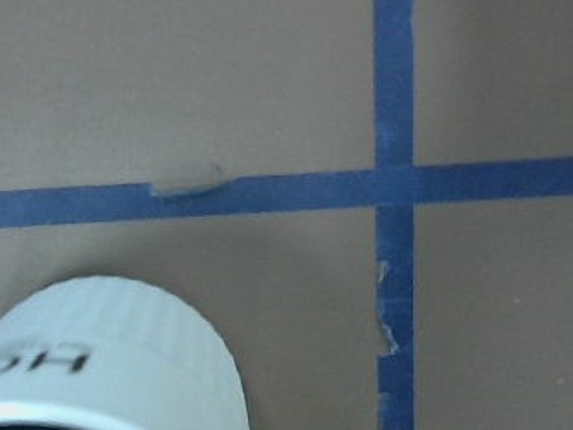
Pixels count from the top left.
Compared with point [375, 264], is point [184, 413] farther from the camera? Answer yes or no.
No
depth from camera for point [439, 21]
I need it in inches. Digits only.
8.2
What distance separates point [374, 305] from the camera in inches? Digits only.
8.6
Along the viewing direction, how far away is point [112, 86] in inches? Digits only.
8.2
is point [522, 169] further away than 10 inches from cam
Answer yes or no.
No
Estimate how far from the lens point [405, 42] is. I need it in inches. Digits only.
8.2
